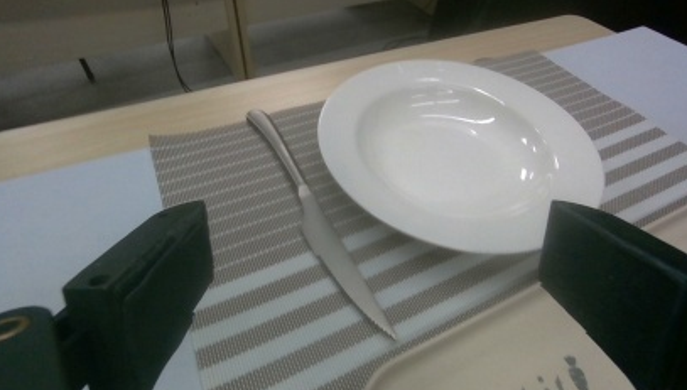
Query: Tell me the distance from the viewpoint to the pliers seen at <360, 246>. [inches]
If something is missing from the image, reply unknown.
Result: unknown
Query: By what amount is the spot at <380, 54> deeper than the spot at <605, 336>? [inches]
Result: 15.1 inches.
Query: what depth is the spot at <534, 58> at
[inches]
Result: 17.0 inches.
